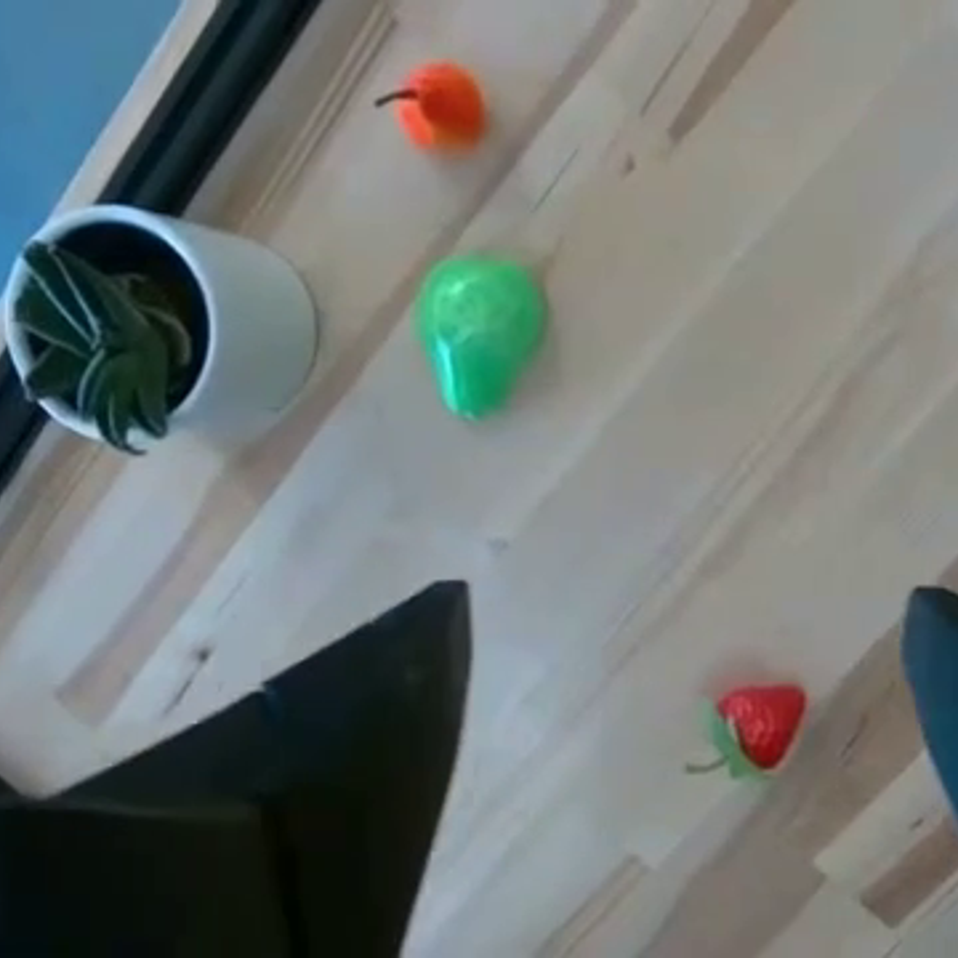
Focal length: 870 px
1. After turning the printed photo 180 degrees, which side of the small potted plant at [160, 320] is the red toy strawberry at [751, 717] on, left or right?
left
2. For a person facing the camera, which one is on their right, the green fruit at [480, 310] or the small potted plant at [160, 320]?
the small potted plant
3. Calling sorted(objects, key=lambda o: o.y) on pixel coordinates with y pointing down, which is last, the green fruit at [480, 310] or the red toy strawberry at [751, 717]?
the red toy strawberry
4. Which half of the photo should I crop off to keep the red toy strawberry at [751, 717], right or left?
left
